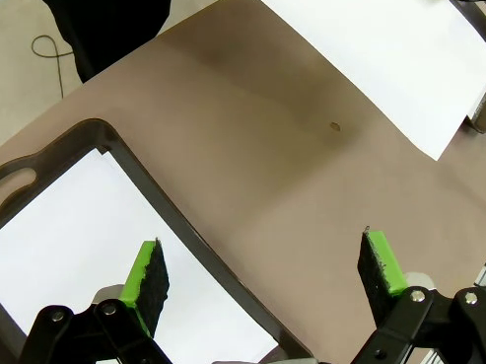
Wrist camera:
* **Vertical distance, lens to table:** 0.404 m.
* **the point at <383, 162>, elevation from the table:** 0.000 m.
